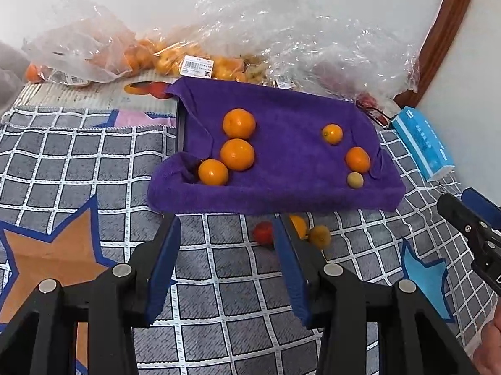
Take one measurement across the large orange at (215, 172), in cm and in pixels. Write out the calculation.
Physical size ≈ 3.3 cm
Edges: (198, 172), (228, 172)
Apparent size = 228 - 198 = 30 px
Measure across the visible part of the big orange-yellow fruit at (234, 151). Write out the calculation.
Physical size ≈ 4.1 cm
Edges: (225, 142), (250, 167)
Apparent size = √((250 - 225)² + (167 - 142)²) = 35 px
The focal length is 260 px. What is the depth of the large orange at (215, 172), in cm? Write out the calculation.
Depth = focal length · physical size / apparent size = 260 · 3.3 / 30 = 28.6 cm
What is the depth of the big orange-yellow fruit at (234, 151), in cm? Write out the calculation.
Depth = focal length · physical size / apparent size = 260 · 4.1 / 35 = 30.5 cm
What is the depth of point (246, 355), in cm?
17.3
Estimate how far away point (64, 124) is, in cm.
30.5
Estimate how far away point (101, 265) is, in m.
0.205
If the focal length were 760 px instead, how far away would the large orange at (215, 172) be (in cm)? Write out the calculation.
Depth = focal length · physical size / apparent size = 760 · 3.3 / 30 = 83.6 cm
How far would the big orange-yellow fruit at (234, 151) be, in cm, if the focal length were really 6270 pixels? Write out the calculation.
Depth = focal length · physical size / apparent size = 6270 · 4.1 / 35 = 734.5 cm
